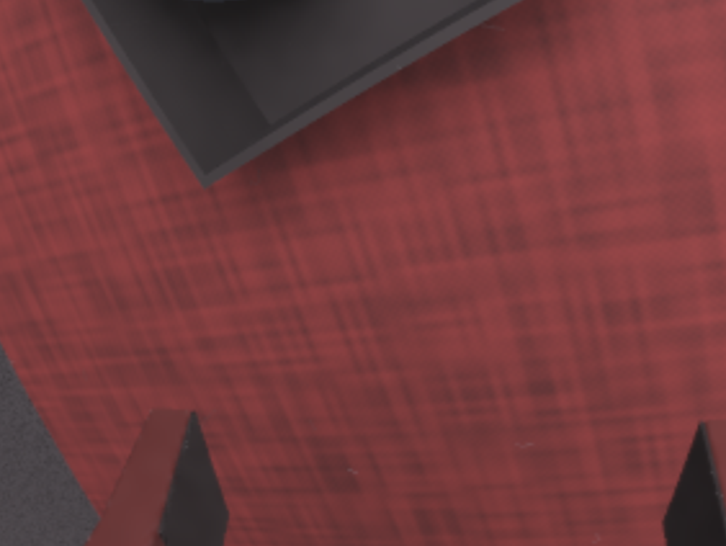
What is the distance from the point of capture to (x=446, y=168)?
23.1cm

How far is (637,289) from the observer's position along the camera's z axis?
0.751ft

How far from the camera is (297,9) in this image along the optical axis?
0.219m

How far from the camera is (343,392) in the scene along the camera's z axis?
0.285m

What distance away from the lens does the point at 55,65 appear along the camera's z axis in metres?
0.261

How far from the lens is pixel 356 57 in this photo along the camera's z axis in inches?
8.68

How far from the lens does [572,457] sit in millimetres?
266
